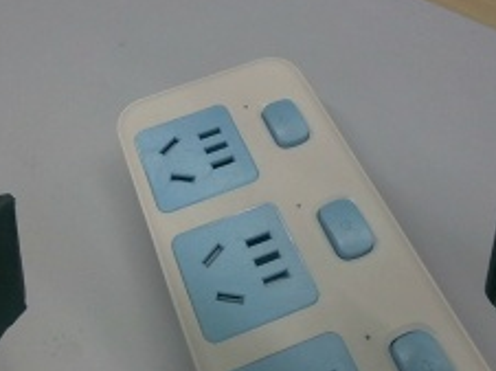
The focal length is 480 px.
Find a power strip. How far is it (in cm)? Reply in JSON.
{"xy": [339, 361], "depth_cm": 12.2}
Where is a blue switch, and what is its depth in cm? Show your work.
Location: (286, 124)
Endpoints: (270, 131), (301, 115)
Apparent size = √((301 - 270)² + (131 - 115)²) = 35 px
Physical size ≈ 1.2 cm
Depth = focal length × physical size / apparent size = 480 × 1.2 / 35 = 16.5 cm
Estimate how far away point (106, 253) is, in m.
0.17
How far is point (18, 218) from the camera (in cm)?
18.5
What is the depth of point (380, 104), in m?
0.20
